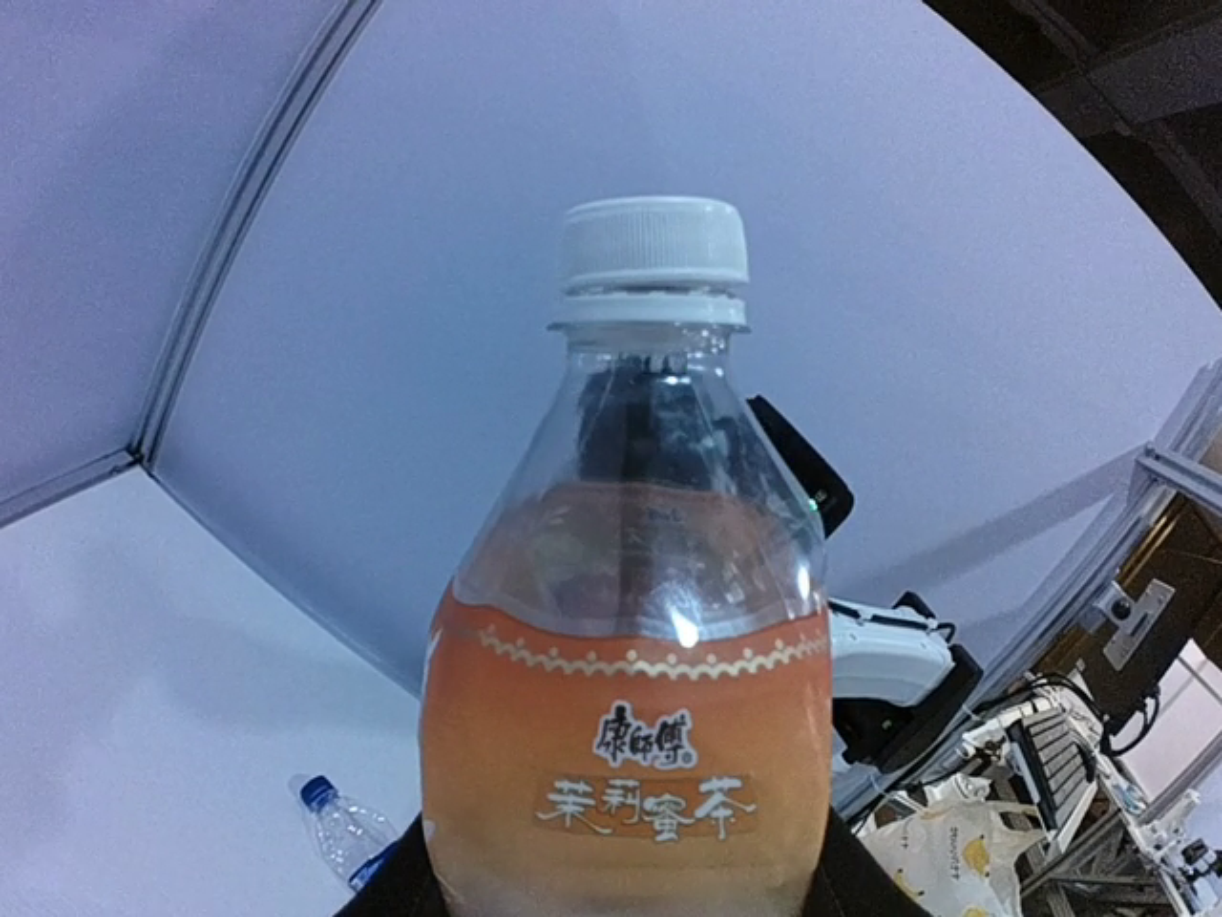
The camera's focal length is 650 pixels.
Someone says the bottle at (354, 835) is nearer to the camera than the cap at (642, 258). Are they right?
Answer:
no
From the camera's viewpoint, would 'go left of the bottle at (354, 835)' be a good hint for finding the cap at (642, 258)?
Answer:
no
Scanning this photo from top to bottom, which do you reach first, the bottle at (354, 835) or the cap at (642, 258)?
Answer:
the cap
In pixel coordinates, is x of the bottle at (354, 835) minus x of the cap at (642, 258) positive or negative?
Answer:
negative
